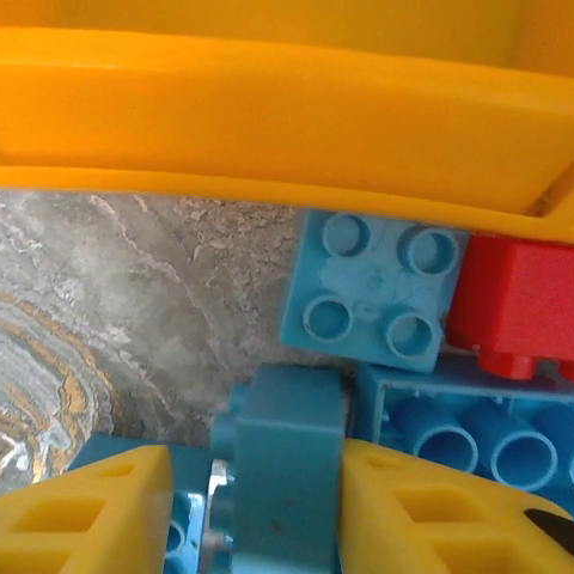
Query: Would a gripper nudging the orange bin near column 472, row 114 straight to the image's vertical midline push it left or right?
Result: left
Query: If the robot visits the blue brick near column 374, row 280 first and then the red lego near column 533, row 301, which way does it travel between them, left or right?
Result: right
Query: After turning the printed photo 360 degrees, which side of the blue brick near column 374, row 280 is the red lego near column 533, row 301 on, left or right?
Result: right
